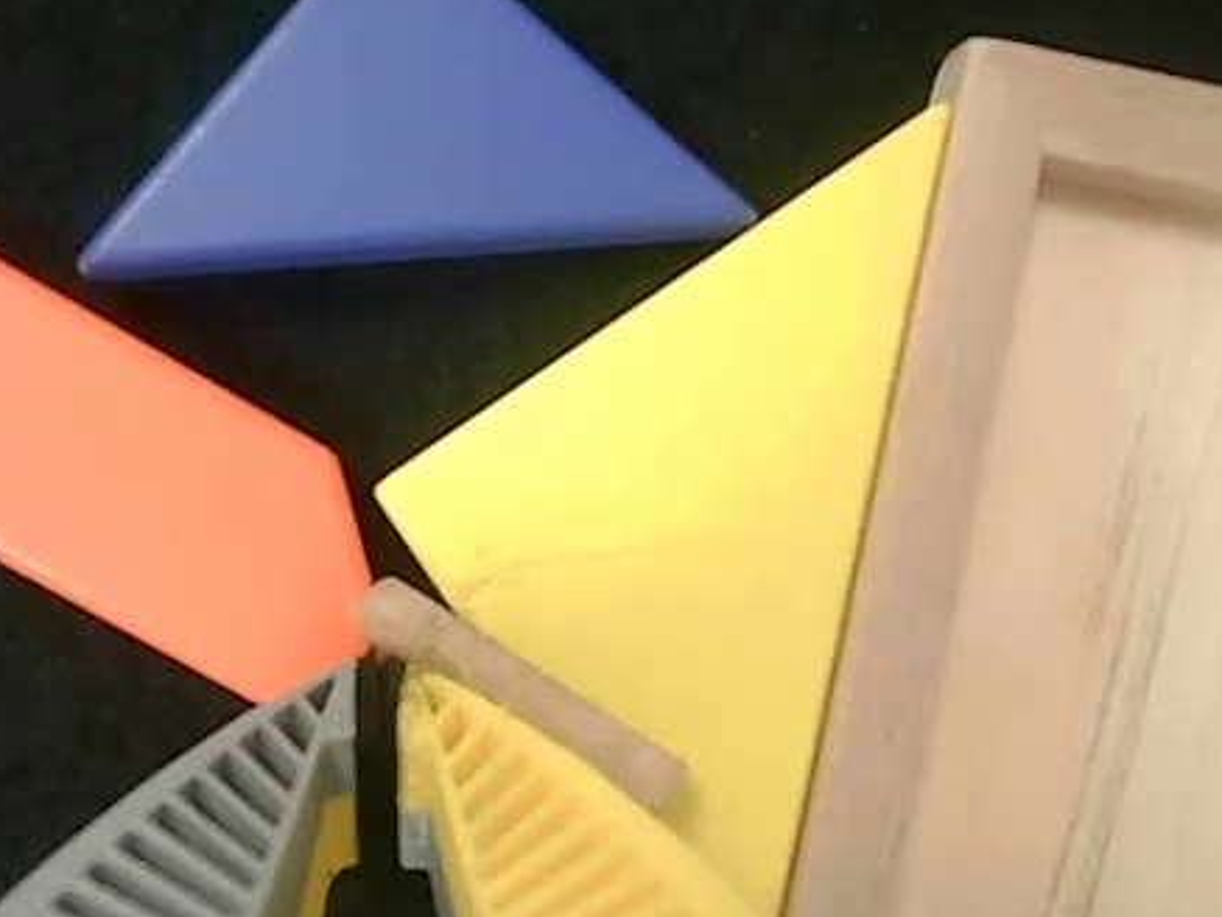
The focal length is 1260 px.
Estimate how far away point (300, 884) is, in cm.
10.5
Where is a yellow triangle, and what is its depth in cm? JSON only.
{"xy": [700, 426], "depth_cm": 13.7}
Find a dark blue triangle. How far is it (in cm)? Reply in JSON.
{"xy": [406, 118], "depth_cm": 12.8}
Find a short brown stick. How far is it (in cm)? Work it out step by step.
Location: (532, 691)
Endpoints: (363, 602), (685, 798)
Size in pixels = √((685 − 363)² + (798 − 602)²) = 377 px
Physical size ≈ 4.0 cm
Depth = focal length × physical size / size in pixels = 1260 × 4.0 / 377 = 13.4 cm
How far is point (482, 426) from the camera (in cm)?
13.5
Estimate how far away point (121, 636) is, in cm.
13.6
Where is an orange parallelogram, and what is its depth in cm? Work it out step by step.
Location: (127, 468)
Endpoints: (39, 583), (170, 355)
Size in pixels = √((170 − 39)² + (583 − 355)²) = 263 px
Physical size ≈ 2.6 cm
Depth = focal length × physical size / size in pixels = 1260 × 2.6 / 263 = 12.5 cm
